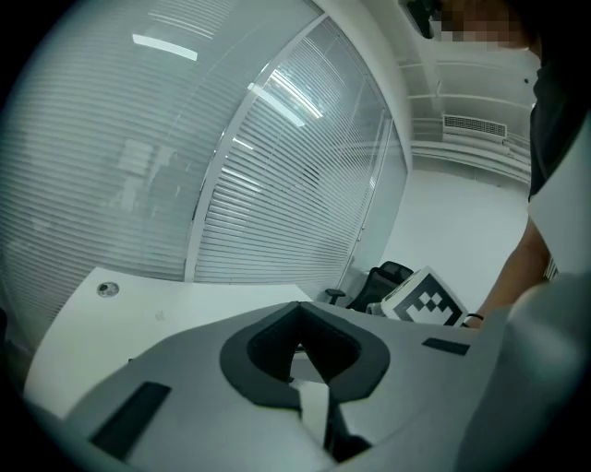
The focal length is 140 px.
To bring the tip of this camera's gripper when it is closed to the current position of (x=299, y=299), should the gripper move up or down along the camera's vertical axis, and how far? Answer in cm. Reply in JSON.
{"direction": "down", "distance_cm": 20.2}

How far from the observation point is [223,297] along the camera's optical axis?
0.385 m

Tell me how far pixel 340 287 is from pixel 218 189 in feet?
3.742

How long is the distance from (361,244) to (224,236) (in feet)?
3.521

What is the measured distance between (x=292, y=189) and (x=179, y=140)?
426 millimetres

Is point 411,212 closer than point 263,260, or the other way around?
point 263,260

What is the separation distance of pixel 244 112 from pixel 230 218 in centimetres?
35.1

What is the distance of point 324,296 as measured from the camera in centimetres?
101.8

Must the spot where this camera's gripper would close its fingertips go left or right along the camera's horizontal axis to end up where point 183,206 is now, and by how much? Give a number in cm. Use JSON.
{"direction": "left", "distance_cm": 33.6}

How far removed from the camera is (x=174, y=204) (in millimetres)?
317

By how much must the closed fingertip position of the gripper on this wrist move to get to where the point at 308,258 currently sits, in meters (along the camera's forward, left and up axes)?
(0.654, -0.062, -0.074)

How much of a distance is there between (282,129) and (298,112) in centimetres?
11.9

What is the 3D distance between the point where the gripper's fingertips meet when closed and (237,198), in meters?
0.428

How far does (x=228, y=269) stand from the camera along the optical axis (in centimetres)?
49.4

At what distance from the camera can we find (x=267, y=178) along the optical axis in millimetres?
482

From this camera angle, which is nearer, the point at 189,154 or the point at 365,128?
the point at 189,154

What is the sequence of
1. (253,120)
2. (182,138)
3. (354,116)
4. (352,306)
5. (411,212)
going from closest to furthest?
1. (182,138)
2. (253,120)
3. (354,116)
4. (352,306)
5. (411,212)

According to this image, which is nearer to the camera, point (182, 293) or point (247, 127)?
point (182, 293)

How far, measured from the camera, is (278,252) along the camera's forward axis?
2.030ft

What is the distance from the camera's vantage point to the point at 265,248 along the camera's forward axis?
22.45 inches

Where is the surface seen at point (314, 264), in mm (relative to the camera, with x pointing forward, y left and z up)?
(812, -107, -169)

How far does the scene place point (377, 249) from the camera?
148.9 cm

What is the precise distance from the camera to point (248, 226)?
19.54 inches

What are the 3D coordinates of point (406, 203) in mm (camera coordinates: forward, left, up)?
(1628, -1544, 456)

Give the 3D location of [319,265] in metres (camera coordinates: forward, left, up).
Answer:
(0.849, -0.141, -0.189)

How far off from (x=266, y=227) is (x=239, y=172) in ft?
0.738

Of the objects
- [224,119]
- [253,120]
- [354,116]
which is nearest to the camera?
[224,119]
